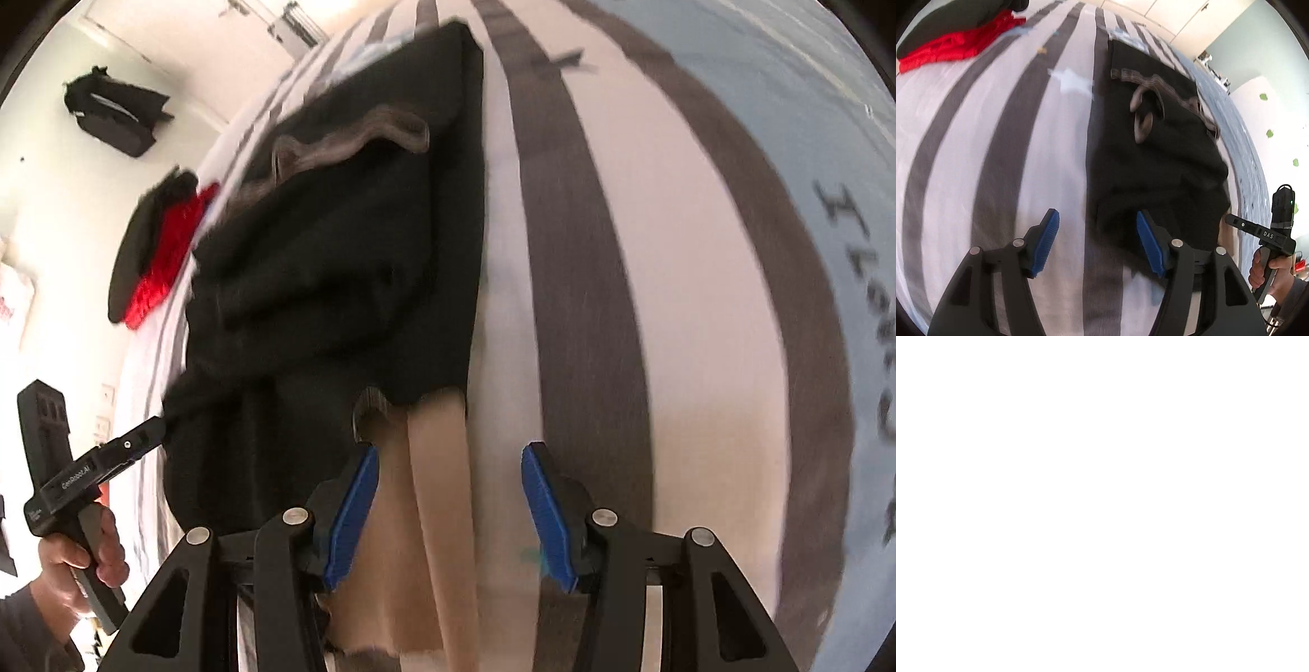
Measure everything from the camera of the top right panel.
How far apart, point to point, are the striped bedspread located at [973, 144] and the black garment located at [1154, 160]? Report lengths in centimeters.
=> Estimated: 20.1 centimeters.
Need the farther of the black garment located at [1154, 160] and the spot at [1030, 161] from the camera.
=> The black garment located at [1154, 160] is the farther one.
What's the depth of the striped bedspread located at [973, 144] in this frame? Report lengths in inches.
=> The striped bedspread located at [973, 144] sits about 5.0 inches away.
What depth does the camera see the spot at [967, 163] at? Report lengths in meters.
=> It's about 0.120 meters away.
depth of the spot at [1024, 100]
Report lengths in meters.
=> About 0.168 meters from the camera.
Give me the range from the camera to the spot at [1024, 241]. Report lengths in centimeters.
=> The spot at [1024, 241] sits about 7.4 centimeters away.
